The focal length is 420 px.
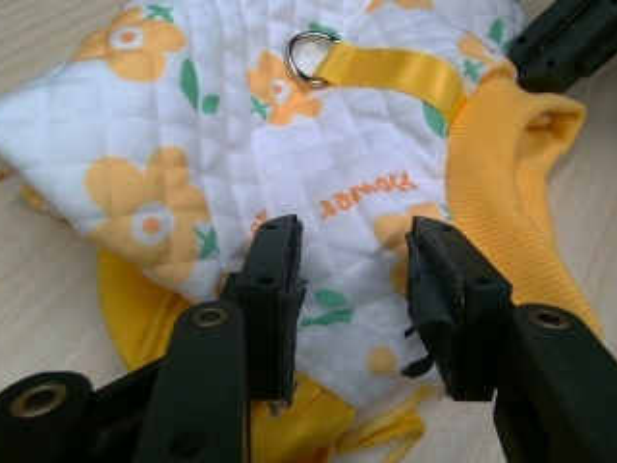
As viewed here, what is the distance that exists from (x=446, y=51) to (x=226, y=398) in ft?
0.444

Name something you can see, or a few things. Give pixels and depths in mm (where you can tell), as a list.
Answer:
- ring [309, 51]
- quilted garment [230, 145]: 109 mm

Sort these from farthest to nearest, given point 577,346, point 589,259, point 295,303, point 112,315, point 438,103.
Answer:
point 589,259 > point 438,103 > point 112,315 > point 295,303 > point 577,346

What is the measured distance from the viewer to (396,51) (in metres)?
0.131

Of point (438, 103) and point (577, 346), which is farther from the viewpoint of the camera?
point (438, 103)

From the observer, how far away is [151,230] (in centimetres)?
8.6

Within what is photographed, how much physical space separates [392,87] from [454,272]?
0.227ft

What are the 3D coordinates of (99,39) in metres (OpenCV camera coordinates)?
(-0.049, -0.045, 0.099)

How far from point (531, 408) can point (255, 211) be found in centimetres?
7.1

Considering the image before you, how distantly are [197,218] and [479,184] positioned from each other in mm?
74

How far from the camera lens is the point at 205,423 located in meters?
0.050

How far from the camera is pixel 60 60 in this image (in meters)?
0.162

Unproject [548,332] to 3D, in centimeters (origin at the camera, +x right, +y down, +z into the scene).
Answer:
(3.6, 1.5, 6.2)

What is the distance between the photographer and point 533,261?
10.0 centimetres

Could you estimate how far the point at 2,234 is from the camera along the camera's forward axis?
124mm

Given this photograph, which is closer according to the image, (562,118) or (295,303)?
(295,303)

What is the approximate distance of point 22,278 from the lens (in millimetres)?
118

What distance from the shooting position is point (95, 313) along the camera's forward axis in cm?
11.6
